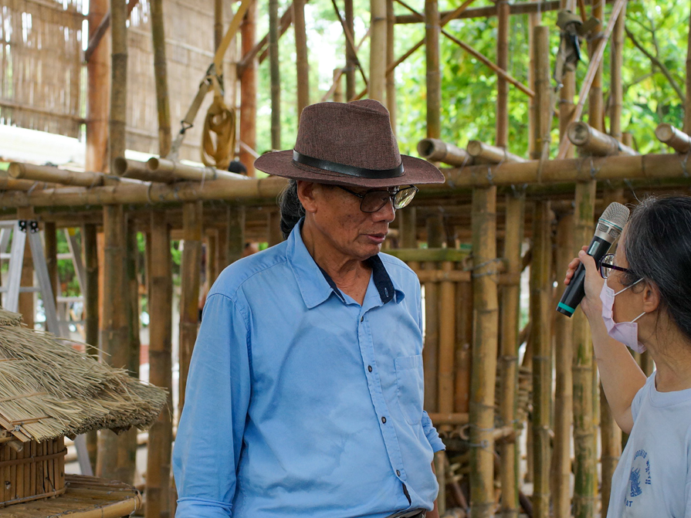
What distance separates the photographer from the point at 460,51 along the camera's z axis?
11.4 metres

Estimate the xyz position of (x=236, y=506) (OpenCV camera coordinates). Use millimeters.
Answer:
(-233, 531, 2128)

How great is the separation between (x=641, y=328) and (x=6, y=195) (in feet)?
17.5

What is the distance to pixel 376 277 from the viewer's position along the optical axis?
2.35 metres

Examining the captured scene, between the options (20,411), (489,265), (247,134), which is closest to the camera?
(20,411)

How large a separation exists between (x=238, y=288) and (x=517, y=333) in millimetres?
4832

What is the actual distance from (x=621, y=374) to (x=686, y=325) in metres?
0.47

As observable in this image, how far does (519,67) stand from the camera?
1032 cm

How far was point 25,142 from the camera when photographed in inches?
416

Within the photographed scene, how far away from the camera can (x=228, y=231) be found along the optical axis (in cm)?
621

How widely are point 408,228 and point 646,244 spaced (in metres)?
4.53

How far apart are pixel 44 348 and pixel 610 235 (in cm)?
195

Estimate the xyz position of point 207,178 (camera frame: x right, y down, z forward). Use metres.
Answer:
(-0.77, -0.45, 5.63)

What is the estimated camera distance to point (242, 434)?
212 centimetres

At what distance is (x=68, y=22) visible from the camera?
1147 cm

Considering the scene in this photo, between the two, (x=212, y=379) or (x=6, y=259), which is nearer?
(x=212, y=379)

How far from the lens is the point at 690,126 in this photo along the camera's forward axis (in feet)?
16.6

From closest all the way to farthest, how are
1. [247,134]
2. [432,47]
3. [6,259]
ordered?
[432,47] < [6,259] < [247,134]

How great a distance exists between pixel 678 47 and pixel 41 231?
27.7 feet

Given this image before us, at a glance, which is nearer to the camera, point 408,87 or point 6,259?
point 6,259

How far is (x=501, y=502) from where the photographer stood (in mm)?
6201

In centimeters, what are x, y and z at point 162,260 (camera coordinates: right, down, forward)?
(-121, 1, 661)

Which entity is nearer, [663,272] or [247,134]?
[663,272]
